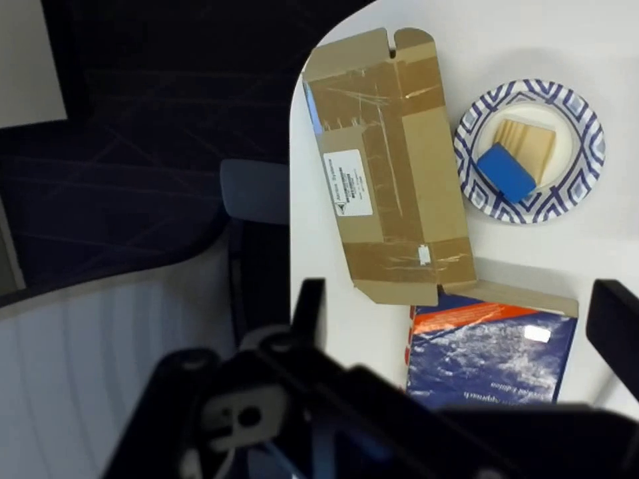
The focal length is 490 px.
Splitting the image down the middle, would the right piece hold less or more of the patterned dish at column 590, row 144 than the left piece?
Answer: more
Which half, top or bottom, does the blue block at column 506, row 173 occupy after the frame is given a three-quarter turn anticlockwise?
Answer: bottom
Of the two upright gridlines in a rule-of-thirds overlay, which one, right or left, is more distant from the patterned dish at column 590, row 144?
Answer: left
